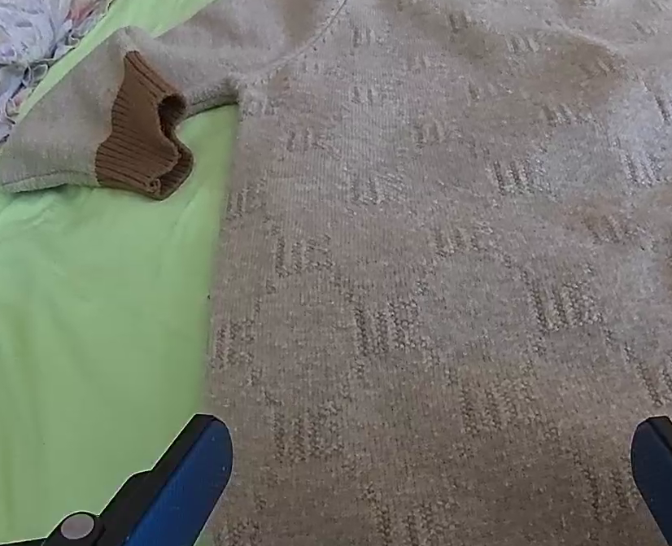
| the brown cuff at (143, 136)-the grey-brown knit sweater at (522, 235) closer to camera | the grey-brown knit sweater |
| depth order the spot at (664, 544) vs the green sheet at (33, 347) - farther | the green sheet at (33, 347) |
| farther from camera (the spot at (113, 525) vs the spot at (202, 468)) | the spot at (202, 468) |
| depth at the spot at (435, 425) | 15.8 centimetres |
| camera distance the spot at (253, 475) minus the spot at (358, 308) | -2.9 centimetres |
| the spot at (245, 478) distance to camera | 16.3 centimetres |
